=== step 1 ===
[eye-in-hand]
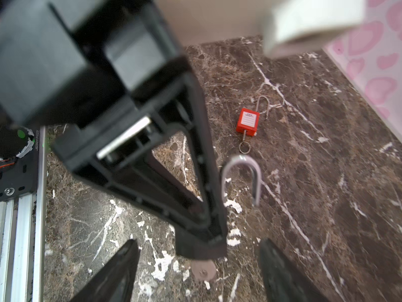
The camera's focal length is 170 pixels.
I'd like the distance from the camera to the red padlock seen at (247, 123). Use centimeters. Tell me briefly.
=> 34.6 cm or so.
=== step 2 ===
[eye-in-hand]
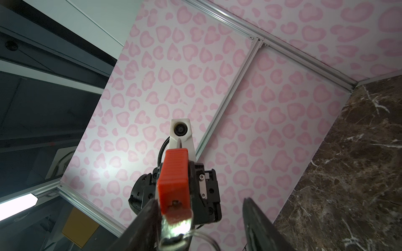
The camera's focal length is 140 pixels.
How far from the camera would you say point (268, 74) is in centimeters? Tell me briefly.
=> It's roughly 60.9 cm from the lens.
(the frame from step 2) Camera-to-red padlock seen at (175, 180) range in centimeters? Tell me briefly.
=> The red padlock seen at (175, 180) sits about 9.3 cm away.
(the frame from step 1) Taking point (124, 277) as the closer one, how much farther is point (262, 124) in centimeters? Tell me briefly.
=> Point (262, 124) is farther by 29.2 cm.
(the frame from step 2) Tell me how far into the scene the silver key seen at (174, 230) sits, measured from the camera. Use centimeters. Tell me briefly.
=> Somewhere near 9.2 cm.
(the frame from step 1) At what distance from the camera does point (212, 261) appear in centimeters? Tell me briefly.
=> Roughly 26.8 cm.
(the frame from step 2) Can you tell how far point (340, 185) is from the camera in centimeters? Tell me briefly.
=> Somewhere near 39.0 cm.
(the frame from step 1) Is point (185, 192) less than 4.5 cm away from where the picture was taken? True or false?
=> False
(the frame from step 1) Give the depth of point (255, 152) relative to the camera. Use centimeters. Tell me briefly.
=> Depth: 34.4 cm.
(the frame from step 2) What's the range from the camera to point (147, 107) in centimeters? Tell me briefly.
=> I'd say 67.5 cm.
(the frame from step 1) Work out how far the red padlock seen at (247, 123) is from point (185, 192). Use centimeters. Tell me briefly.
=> Approximately 27.1 cm.
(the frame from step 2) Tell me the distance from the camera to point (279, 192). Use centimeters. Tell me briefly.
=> 61.6 cm from the camera.
